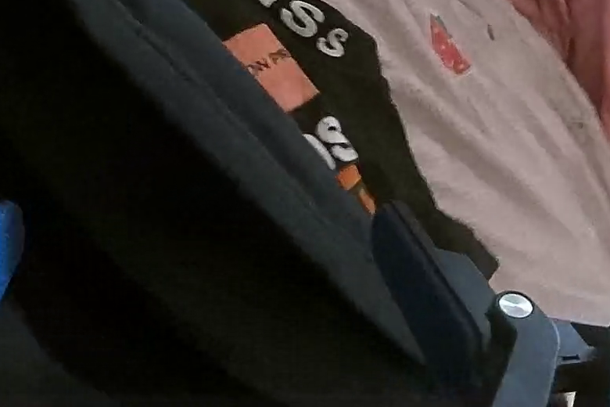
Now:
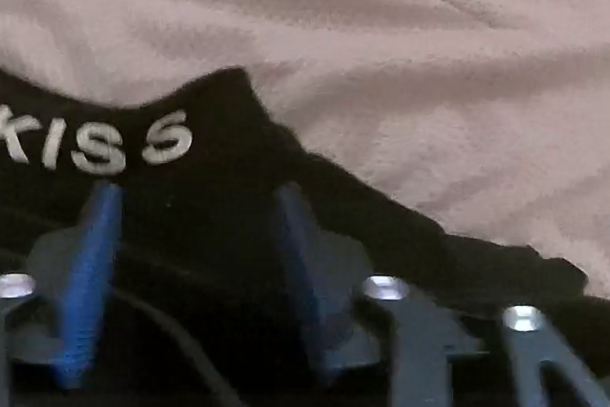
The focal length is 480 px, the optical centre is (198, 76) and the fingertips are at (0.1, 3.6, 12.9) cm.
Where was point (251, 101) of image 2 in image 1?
[374, 60]
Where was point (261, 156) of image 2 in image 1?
[370, 87]
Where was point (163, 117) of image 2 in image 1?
[339, 28]
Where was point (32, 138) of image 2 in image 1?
out of view
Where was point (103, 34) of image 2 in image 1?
out of view
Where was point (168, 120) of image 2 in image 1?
[340, 33]
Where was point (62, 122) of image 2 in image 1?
out of view
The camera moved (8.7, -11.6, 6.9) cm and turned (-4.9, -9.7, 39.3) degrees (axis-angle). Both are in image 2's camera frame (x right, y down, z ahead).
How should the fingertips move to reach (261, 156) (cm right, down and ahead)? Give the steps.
Match in image 1: (370, 87)
Lens distortion: small
Corrected for the turn = (370, 87) rotated by (4.9, 9.7, -39.3) degrees = (415, -102)
Shift in y = -102 - 156 = -258 px
Pixels from centre = -102 - 76 = -178 px
Depth = (focal length * move down - pixels from centre * move ahead) / shift = (480 * (-11.6) - (-178) * 6.9) / (-258) = (-5568 - (-1228.2)) / (-258) = -4339.8 / (-258) = 16.8 cm
Right of the camera = (x - centre x) * depth / focal length = (261 - 198) * 16.8 / 480 = 2.2 cm
Down from the camera = (y - centre y) * depth / focal length = (156 - 76) * 16.8 / 480 = 2.8 cm
From the fingertips = (right, down, depth) - fingertips = (2.2, 2.8, 16.8) - (0.1, 3.6, 12.9) = (2.1, -0.8, 3.9) cm
If I closed now, would that point be between the fingertips? no
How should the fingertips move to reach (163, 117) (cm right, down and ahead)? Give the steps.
Match in image 1: (339, 28)
Lens distortion: small
Corrected for the turn = (339, 28) rotated by (4.9, 9.7, -39.3) degrees = (347, -128)
Shift in y = -128 - 117 = -245 px
Pixels from centre = -128 - 76 = -204 px
Depth = (focal length * move down - pixels from centre * move ahead) / shift = (480 * (-11.6) - (-204) * 6.9) / (-245) = (-5568 - (-1407.6)) / (-245) = -4160.4 / (-245) = 17.0 cm
Right of the camera = (x - centre x) * depth / focal length = (163 - 198) * 17.0 / 480 = -1.2 cm
Down from the camera = (y - centre y) * depth / focal length = (117 - 76) * 17.0 / 480 = 1.5 cm
From the fingertips = (right, down, depth) - fingertips = (-1.2, 1.5, 17.0) - (0.1, 3.6, 12.9) = (-1.3, -2.1, 4.1) cm
If I closed now, would that point be between the fingertips? no
